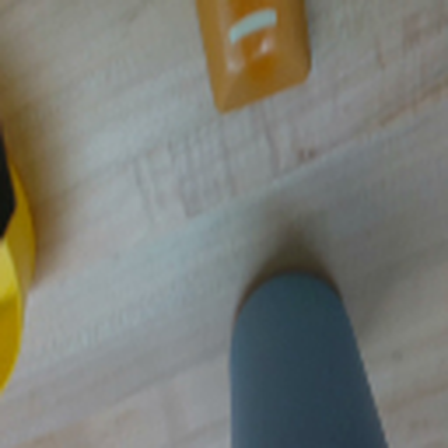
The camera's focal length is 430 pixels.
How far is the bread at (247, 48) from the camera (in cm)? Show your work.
Actual size ≈ 4.4 cm
Opposite edges: (209, 56), (305, 38)
Size in pixels = √((305 − 209)² + (56 − 38)²) = 98 px
Depth = focal length × actual size / size in pixels = 430 × 4.4 / 98 = 19.3 cm
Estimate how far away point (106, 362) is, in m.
0.274
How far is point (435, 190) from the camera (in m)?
0.241
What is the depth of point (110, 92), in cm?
22.3
